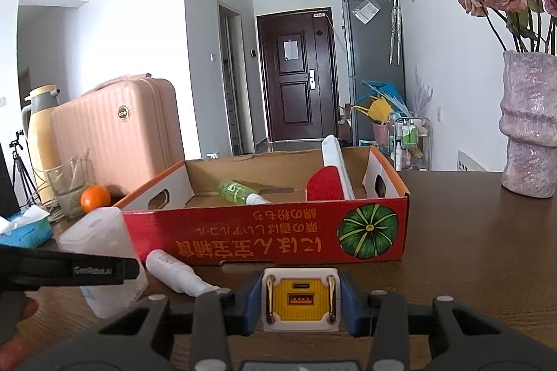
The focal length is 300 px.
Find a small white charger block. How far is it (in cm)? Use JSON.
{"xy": [301, 300], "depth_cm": 12.3}
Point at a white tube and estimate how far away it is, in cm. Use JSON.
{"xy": [165, 266], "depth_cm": 27.4}
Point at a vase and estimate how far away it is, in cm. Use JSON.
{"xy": [534, 121], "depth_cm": 35.8}
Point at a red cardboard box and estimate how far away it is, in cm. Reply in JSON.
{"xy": [178, 213], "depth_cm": 29.0}
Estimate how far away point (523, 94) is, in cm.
35.8
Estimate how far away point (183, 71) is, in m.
2.512
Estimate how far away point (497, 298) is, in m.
0.221
